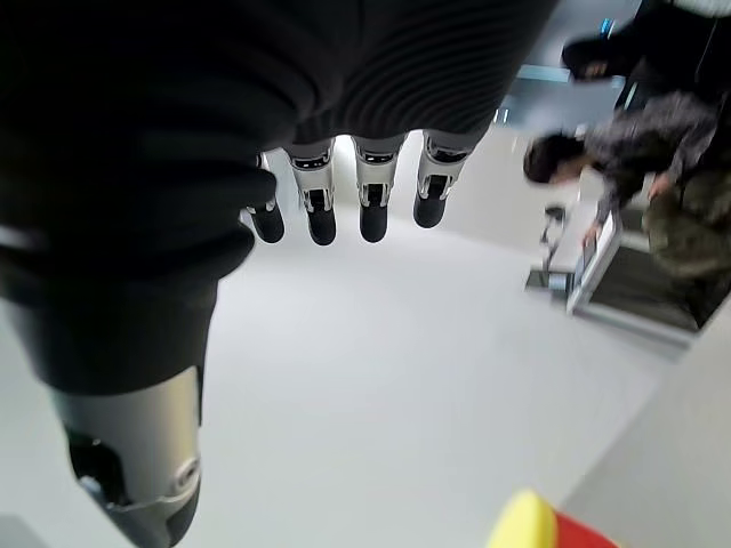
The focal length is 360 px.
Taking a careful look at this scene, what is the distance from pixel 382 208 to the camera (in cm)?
19.3

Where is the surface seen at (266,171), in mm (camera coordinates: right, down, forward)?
(-14, -21, 63)

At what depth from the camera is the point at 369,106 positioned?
74 millimetres

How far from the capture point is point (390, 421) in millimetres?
909

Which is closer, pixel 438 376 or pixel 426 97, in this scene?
pixel 426 97

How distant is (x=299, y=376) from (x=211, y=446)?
0.274 meters

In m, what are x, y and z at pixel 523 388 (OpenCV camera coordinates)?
(0.488, 0.266, 0.994)

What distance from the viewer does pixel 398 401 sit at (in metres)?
0.953

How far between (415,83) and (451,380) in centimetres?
102.3

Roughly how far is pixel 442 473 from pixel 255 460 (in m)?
0.422

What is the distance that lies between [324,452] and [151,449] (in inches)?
33.22

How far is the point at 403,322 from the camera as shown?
1.172 metres

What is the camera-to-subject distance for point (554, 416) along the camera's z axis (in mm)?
928

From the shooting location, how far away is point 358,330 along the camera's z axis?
114.0cm

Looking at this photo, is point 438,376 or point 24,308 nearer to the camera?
point 24,308

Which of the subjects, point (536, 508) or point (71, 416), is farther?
point (536, 508)

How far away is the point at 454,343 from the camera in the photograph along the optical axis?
1117 mm
